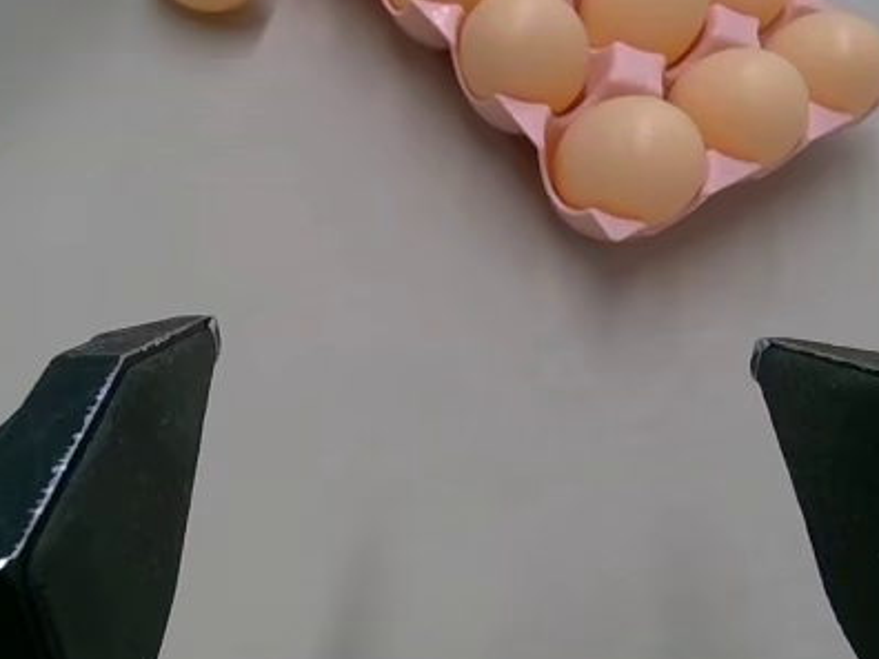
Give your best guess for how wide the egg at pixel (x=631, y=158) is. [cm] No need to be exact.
4
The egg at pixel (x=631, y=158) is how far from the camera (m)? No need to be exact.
0.24
